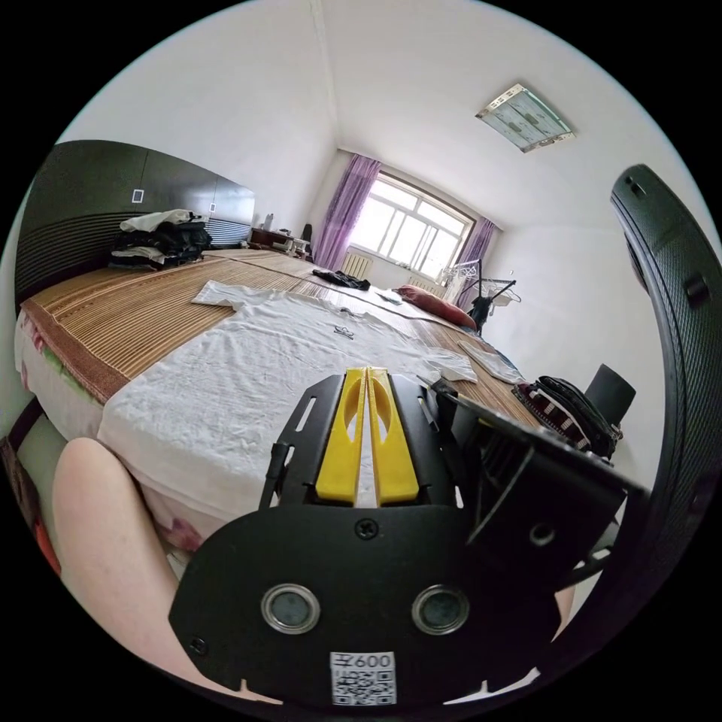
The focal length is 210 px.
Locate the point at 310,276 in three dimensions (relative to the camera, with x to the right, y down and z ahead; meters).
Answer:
(-0.383, -0.662, 1.461)

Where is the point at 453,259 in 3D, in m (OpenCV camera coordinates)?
(2.416, -2.851, 4.953)

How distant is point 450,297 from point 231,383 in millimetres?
4333

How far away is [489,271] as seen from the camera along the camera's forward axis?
4663 millimetres

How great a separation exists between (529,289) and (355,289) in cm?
394.5

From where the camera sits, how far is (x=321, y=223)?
165.50 inches

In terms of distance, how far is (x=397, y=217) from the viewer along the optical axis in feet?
14.79

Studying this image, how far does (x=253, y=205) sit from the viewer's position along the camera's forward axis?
6.149 ft

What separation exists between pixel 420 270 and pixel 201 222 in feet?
17.44

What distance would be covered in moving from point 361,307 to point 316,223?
436.3cm

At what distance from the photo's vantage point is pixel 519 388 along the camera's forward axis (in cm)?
80.6

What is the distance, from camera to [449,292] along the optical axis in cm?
402.8

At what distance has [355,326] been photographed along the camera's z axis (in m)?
0.86

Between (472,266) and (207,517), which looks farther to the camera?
(472,266)

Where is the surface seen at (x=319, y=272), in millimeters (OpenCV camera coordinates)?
(-345, -739, 1567)

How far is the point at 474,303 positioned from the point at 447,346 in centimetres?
278.8

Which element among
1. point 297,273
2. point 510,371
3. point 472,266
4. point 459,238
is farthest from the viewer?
point 459,238

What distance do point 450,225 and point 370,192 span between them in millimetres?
2281

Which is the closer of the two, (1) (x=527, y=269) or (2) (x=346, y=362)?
(2) (x=346, y=362)

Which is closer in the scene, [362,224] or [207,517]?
[207,517]

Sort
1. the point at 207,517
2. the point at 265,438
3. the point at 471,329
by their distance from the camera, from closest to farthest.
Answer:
the point at 207,517, the point at 265,438, the point at 471,329

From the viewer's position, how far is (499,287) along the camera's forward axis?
328.9 cm

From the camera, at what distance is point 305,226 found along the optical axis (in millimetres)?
4162
